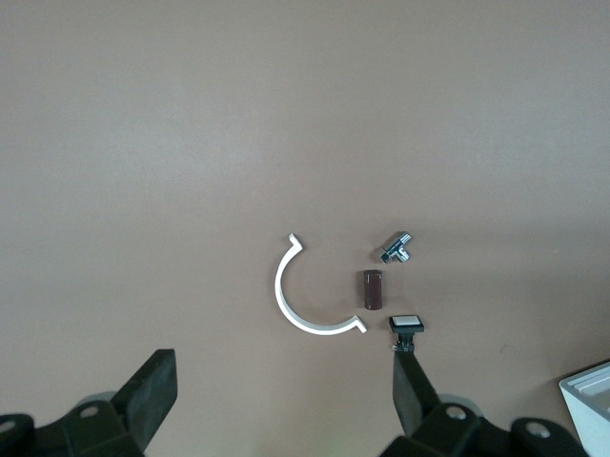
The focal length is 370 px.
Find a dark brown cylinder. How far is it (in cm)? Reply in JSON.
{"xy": [374, 302], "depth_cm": 59.3}
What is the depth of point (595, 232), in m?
0.60
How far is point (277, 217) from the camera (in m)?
0.60
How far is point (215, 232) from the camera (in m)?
0.61
